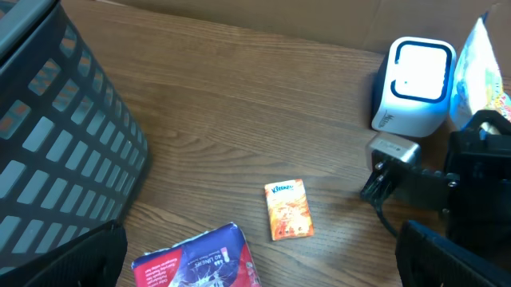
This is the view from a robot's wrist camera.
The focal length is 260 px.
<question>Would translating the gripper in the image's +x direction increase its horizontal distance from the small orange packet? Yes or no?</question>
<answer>No</answer>
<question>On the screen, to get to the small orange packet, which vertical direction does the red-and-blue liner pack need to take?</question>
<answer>Up</answer>
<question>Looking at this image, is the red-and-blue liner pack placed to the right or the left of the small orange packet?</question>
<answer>Left</answer>
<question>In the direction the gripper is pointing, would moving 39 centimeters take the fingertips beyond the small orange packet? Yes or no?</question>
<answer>Yes</answer>
